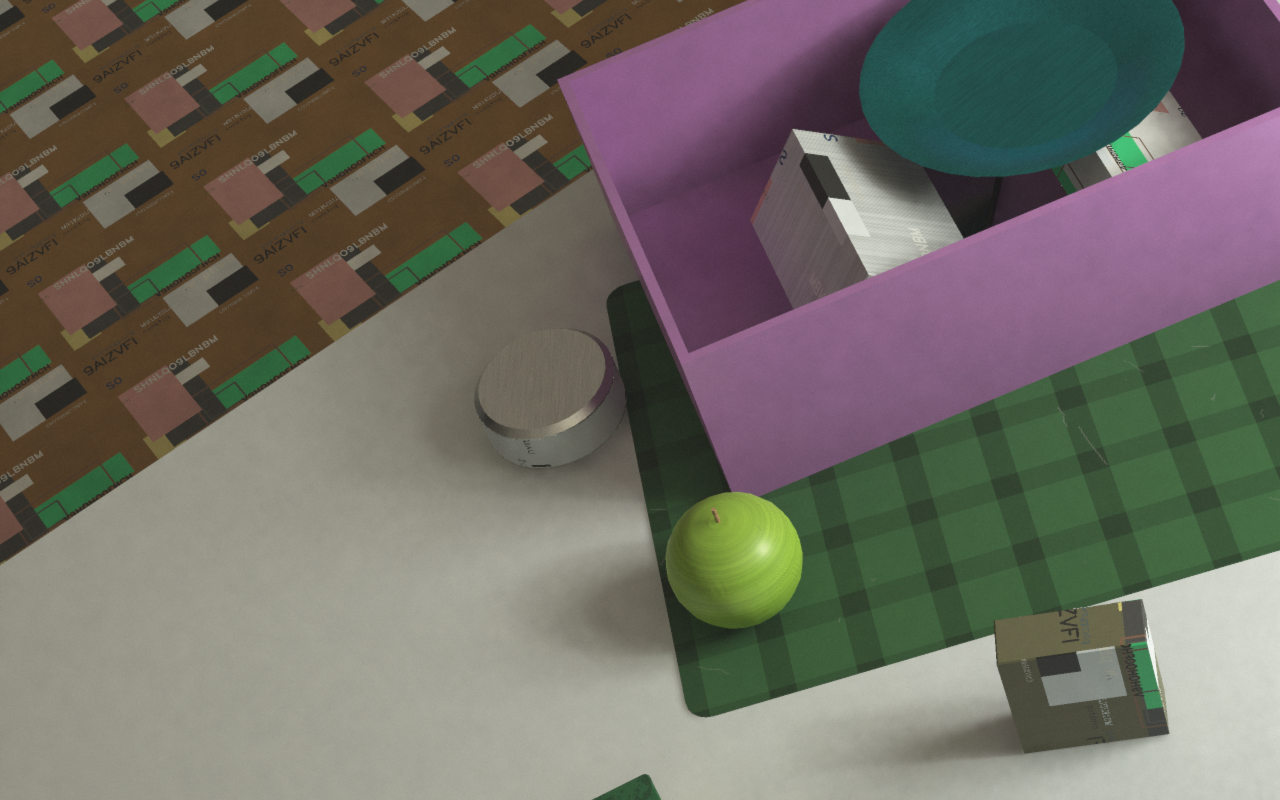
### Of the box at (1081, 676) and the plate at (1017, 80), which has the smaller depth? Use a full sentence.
Of the plate at (1017, 80) and the box at (1081, 676), the one nearer the lens is the box.

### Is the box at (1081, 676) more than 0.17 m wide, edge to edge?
no

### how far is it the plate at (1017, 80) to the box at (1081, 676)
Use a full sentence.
The 3D distance between the plate at (1017, 80) and the box at (1081, 676) comes to 0.40 m.

